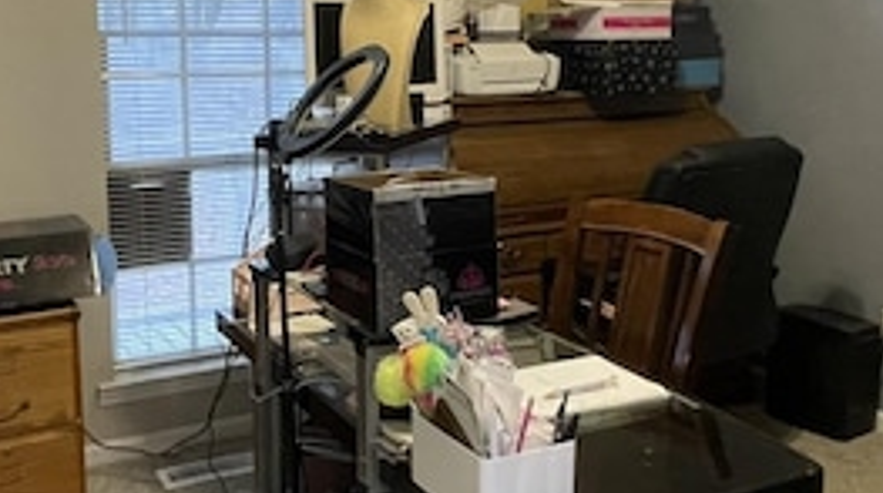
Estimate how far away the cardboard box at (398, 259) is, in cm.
170.6
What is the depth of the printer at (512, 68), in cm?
317.0
